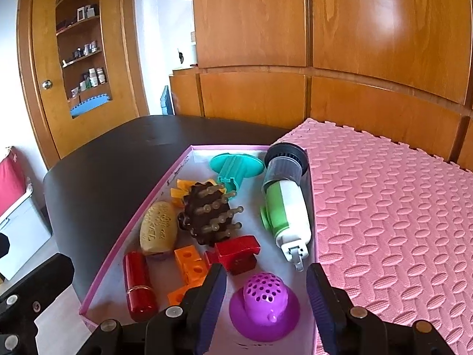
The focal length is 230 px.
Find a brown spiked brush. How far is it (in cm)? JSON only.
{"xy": [210, 214], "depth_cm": 20.0}
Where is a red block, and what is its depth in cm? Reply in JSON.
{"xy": [238, 250], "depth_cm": 18.3}
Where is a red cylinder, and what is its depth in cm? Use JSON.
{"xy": [139, 288], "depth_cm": 15.8}
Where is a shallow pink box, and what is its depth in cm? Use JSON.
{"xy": [137, 216], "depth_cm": 22.3}
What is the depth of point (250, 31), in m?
0.462
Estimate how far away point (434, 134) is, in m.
0.384
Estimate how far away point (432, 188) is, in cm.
30.7
